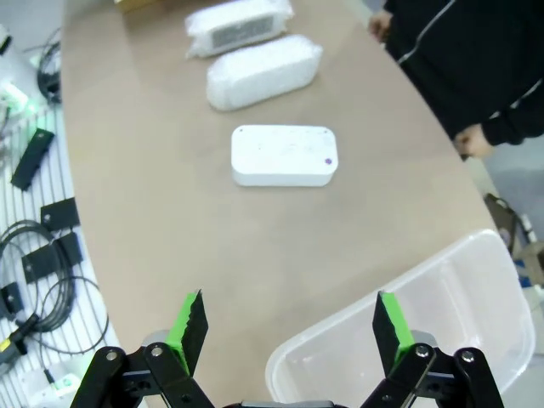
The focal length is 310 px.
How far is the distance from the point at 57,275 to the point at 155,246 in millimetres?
289

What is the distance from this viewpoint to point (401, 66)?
61.7cm

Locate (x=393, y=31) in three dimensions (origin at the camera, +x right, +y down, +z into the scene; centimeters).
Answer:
(28.0, -41.7, 59.7)

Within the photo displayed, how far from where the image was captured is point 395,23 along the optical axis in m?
0.575

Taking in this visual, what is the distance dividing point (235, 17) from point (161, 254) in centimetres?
37.1

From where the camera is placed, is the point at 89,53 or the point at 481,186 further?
the point at 481,186

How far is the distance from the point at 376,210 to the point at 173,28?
49.0cm

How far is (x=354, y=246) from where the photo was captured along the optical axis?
40.6cm

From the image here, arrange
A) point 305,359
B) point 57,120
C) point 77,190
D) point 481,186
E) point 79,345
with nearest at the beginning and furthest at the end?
1. point 305,359
2. point 77,190
3. point 79,345
4. point 57,120
5. point 481,186

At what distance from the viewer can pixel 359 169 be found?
0.439m

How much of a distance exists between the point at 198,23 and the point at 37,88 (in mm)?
517

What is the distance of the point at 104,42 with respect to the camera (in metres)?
0.486

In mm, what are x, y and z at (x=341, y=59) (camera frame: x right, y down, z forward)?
(123, -271, 500)

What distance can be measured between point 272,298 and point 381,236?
0.172 meters

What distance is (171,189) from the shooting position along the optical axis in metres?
0.411

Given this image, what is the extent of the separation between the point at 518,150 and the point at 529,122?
5.526 feet

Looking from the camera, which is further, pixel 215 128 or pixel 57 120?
pixel 57 120

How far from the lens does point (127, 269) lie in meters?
0.377

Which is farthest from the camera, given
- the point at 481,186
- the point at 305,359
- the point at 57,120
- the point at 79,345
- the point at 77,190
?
the point at 481,186

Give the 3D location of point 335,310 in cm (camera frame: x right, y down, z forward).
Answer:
(8.1, 12.9, 38.0)

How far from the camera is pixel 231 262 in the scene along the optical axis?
0.390 m

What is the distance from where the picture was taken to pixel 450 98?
560mm

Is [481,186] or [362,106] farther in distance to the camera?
[481,186]
